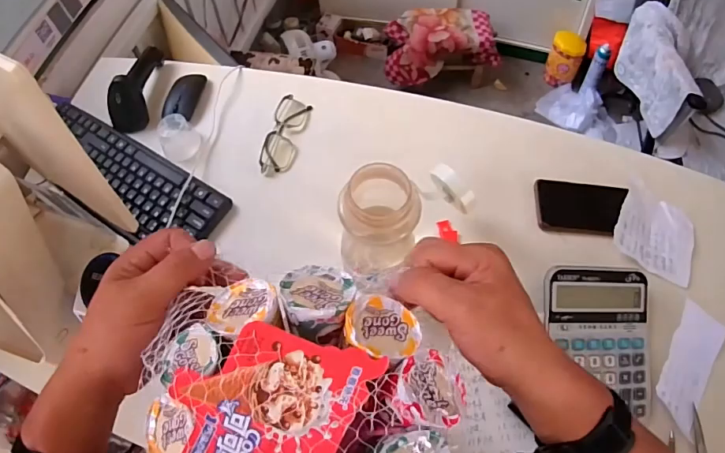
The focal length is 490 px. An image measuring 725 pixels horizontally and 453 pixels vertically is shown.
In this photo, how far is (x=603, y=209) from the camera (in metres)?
0.62

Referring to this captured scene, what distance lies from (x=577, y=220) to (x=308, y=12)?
199.7 cm

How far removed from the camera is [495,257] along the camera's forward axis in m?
0.31

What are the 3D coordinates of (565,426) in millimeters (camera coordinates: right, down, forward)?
(136, 128, 281)

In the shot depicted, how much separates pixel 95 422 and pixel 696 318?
2.347ft

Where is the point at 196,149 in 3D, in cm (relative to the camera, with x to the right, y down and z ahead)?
(-24.7, -11.8, 69.6)

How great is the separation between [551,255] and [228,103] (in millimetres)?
531

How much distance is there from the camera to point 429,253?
320mm

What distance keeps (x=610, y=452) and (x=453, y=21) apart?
6.061ft

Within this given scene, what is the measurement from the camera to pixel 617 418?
0.907 ft

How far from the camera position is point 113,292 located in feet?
0.95

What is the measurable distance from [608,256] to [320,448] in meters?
0.51

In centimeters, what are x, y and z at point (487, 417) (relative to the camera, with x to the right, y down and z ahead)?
(14.9, 21.9, 52.4)

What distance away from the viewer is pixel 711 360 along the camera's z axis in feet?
1.76

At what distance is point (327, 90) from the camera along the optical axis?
2.438 ft

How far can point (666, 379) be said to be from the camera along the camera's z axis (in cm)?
52.8

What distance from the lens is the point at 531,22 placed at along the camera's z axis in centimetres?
198.0
